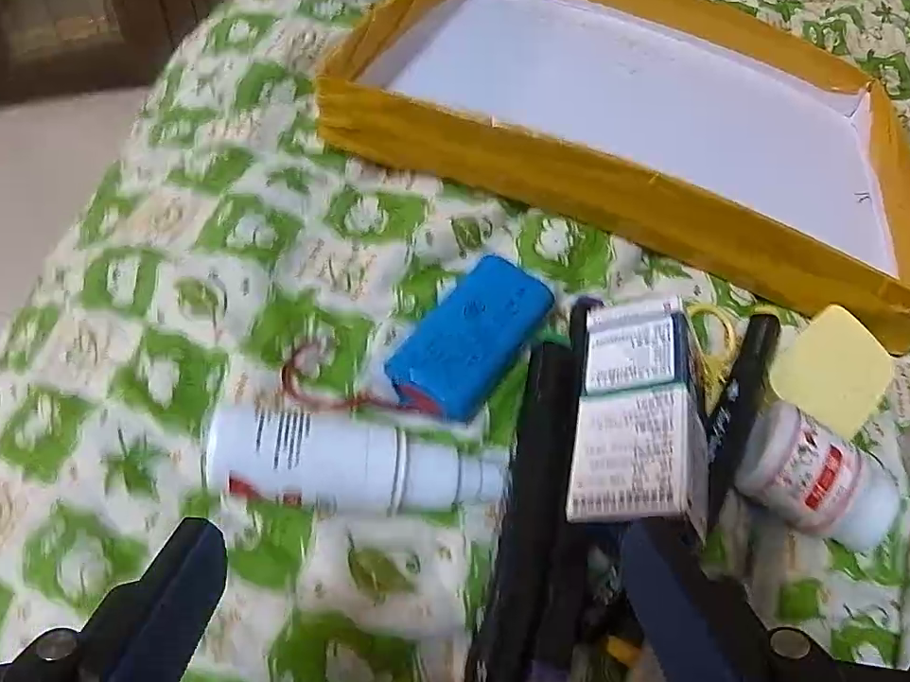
camera proximity the yellow tray vs the medicine box: the medicine box
lens-to-white spray tube distance: 0.169 meters
the blue battery pack est. width: 0.036 meters
Distance (the blanket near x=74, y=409, the medicine box near x=632, y=423): 0.195 meters
